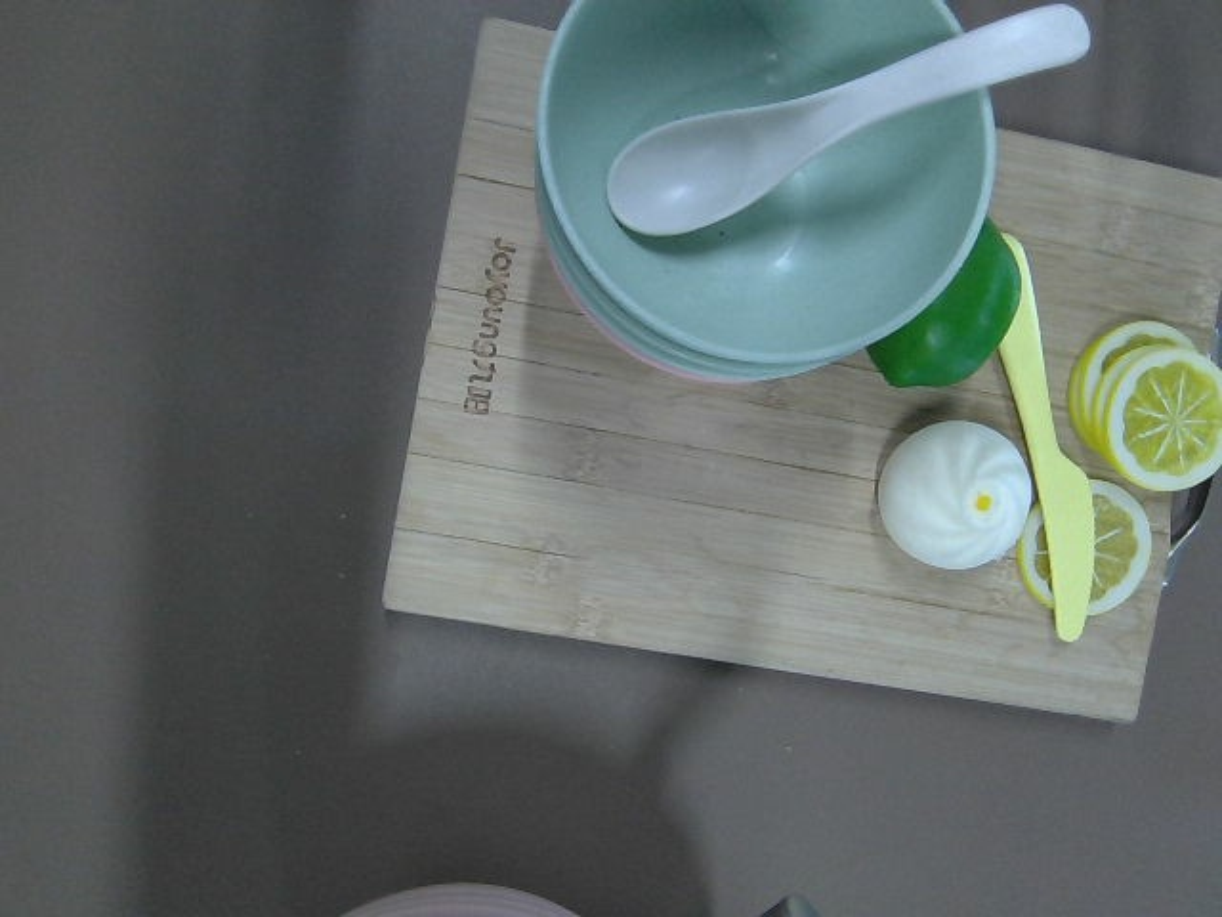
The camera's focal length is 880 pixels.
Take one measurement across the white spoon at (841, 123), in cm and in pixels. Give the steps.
Actual size ≈ 14.7 cm
Edges: (609, 201), (1089, 41)
Size in pixels = sqrt((1089 - 609)^2 + (201 - 41)^2) = 506 px
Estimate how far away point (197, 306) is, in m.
0.357
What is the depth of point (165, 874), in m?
0.366
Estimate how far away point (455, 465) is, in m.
0.354
